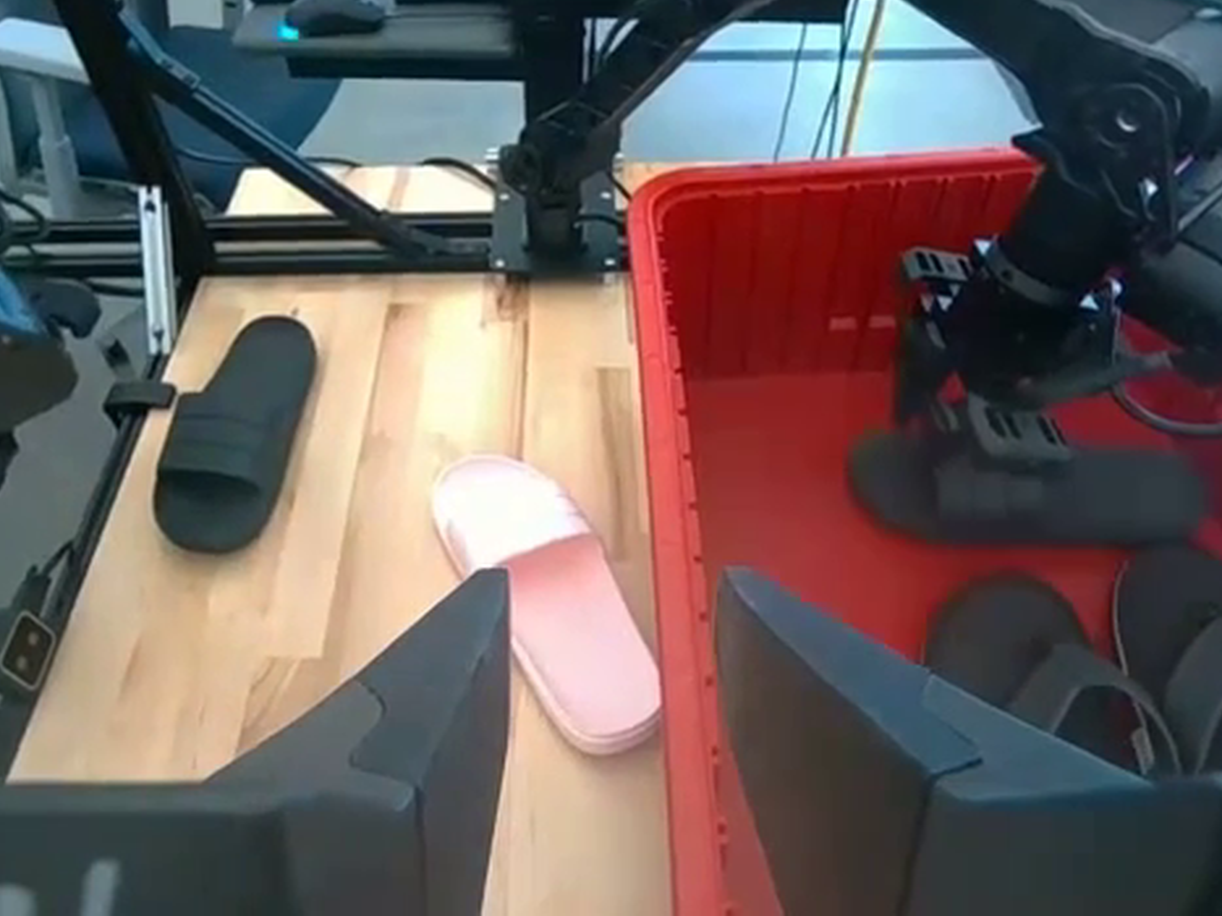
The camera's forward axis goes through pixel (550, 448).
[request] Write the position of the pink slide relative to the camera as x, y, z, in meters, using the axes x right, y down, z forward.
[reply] (-0.022, 0.052, 0.600)
